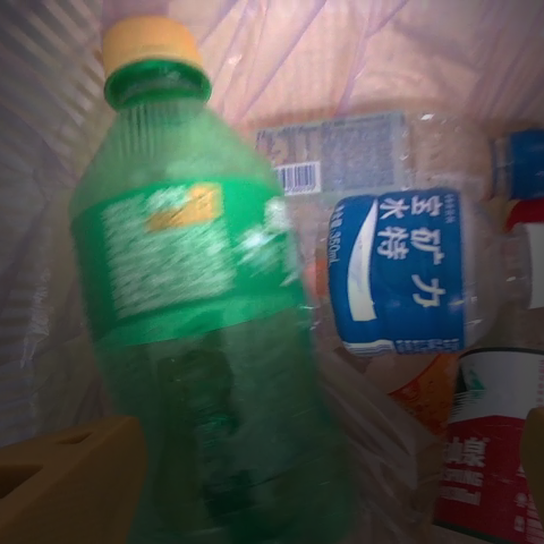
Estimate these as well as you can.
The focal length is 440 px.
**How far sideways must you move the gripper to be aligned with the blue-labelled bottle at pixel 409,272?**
27mm right

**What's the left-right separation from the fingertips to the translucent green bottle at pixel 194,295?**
36mm left

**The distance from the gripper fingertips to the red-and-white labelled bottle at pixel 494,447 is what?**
94mm

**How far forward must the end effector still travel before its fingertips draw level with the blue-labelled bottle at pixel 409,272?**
62mm

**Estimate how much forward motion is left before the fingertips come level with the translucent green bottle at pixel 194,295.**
35mm

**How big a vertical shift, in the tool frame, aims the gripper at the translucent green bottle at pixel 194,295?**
13mm up

